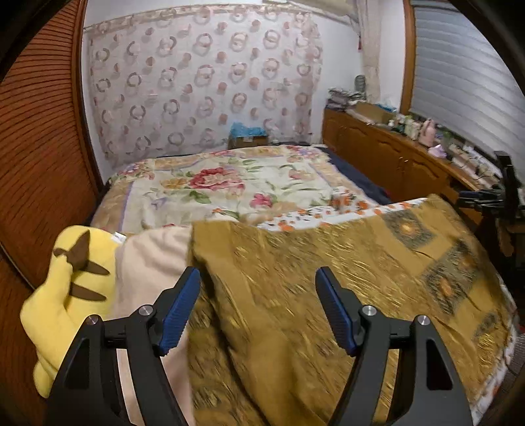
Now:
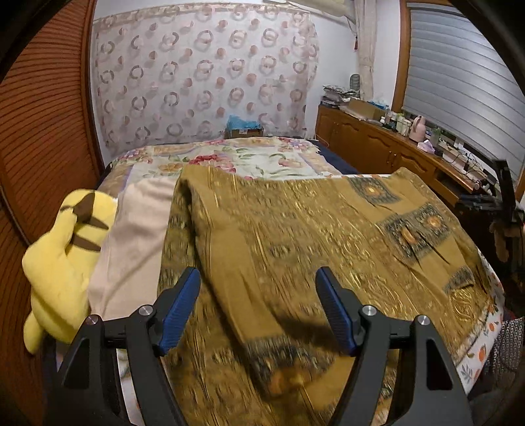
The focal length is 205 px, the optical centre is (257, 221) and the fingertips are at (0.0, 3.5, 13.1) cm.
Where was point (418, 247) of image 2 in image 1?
[454, 298]
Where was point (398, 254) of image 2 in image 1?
[437, 312]
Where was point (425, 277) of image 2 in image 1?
[459, 333]
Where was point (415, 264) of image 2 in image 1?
[451, 319]
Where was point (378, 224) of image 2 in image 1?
[419, 279]
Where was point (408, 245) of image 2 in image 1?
[445, 298]
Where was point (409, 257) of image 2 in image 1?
[446, 312]
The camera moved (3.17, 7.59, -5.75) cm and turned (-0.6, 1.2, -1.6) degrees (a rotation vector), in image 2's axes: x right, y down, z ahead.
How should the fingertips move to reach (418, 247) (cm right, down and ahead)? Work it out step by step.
Same point in image 1: (454, 298)
Lens distortion: too large to triangulate
Depth by eye ≈ 23.0 cm
Right of the camera ≈ 23.8 cm
Down from the camera ≈ 4.0 cm
Offset = (right, down, depth) − fingertips = (23.8, 4.0, 23.0) − (0.0, 3.5, 13.1) = (23.8, 0.5, 9.9) cm
Between the fingers? no
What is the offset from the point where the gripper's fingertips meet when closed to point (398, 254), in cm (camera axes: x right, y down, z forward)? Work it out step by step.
Same point in image 1: (437, 312)
Lens distortion: too large to triangulate
Depth by eye ≈ 22.5 cm
Right of the camera ≈ 19.0 cm
Down from the camera ≈ 4.5 cm
Offset = (right, down, depth) − fingertips = (19.0, 4.5, 22.5) − (0.0, 3.5, 13.1) = (19.0, 1.0, 9.4) cm
Between the fingers? no
